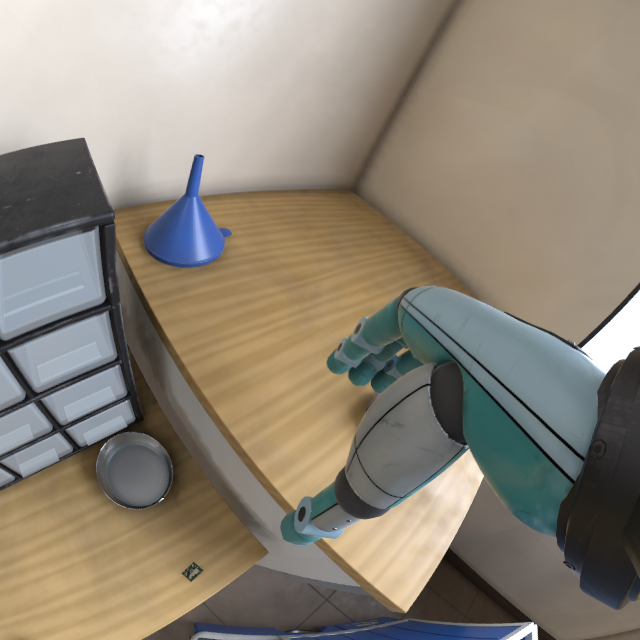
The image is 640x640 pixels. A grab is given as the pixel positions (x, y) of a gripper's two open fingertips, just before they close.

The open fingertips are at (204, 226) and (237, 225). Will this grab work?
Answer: No

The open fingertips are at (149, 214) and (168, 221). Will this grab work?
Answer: No

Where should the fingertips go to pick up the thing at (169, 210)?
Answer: [[179, 178], [201, 185]]

